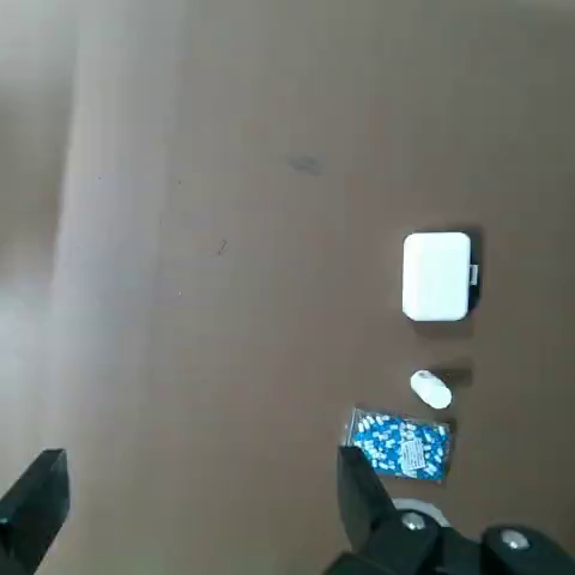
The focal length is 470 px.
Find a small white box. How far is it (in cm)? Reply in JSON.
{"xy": [439, 270], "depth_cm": 56.1}
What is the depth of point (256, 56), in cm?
56.3
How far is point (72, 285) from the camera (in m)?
0.610
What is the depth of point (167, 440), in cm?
63.6
